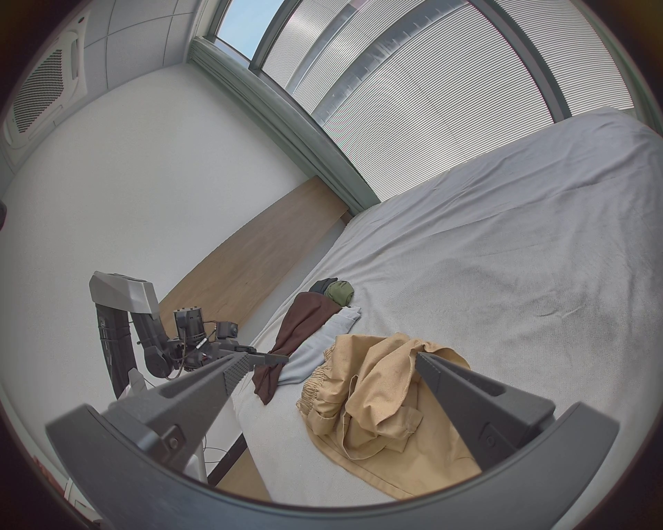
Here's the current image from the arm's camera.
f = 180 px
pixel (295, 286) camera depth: 1.093 m
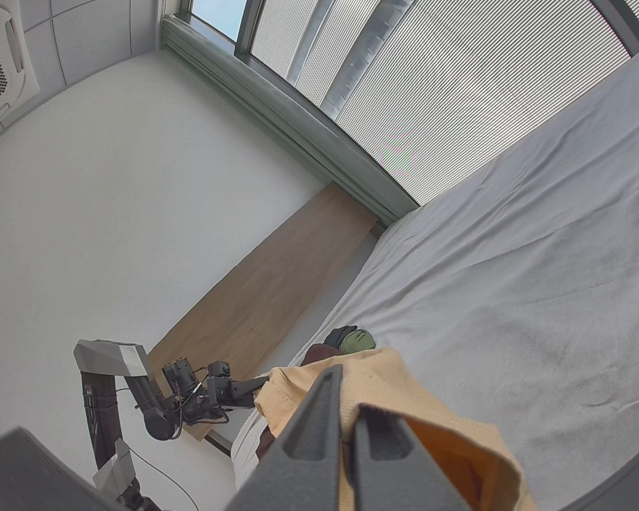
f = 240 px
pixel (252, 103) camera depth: 1.349 m
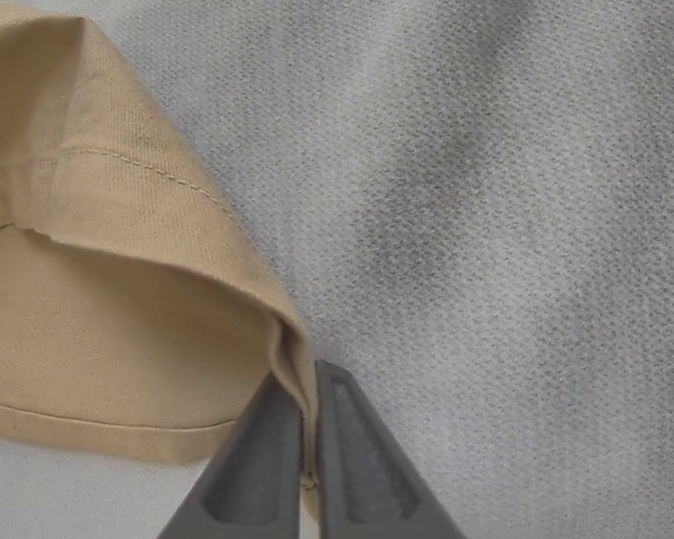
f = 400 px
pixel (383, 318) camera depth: 0.097 m
